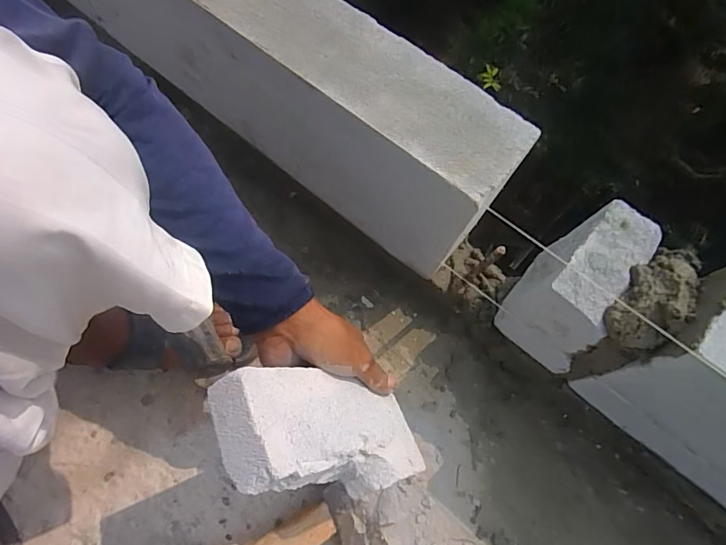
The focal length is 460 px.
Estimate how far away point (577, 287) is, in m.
0.406
